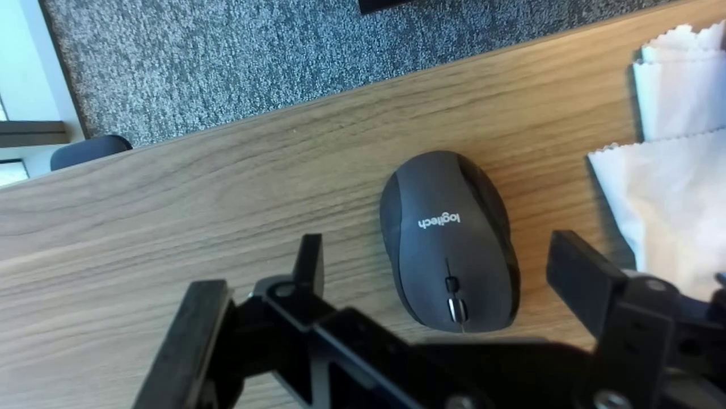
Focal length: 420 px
I'd like the distance from the camera to pixel (382,260). In millimeters, please. Number only.

253

Which one is less deep in the scene, pixel (213,213) or pixel (558,42)?

pixel (558,42)

Work out how far pixel (139,109) is from the camera's viewpoint. In millimeters, please. Number only.

1050

hey which is further back, pixel (427,192) or pixel (661,385)

pixel (427,192)

What depth does the camera see pixel (250,278) at? In millimeters, please. Number only.

271

